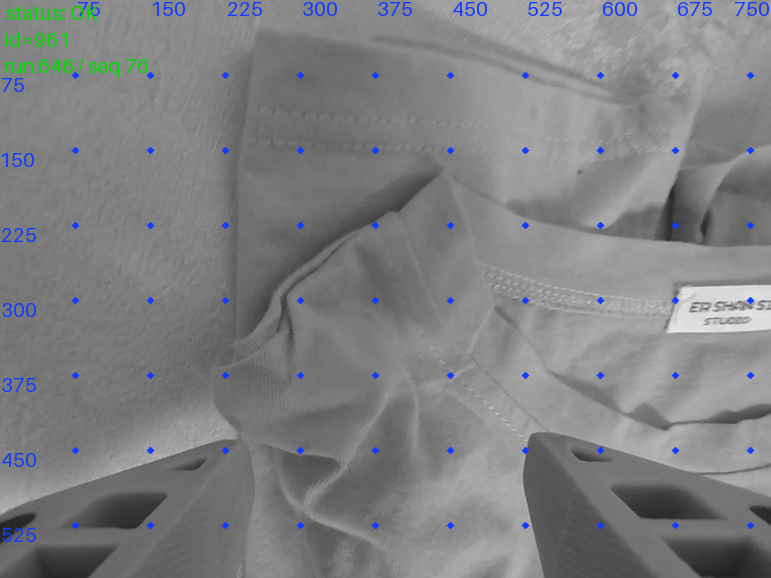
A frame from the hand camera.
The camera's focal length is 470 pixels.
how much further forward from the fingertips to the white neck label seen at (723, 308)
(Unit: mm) Looks like 69 millimeters.
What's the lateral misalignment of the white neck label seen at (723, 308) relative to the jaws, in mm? From here, 114 millimeters right.
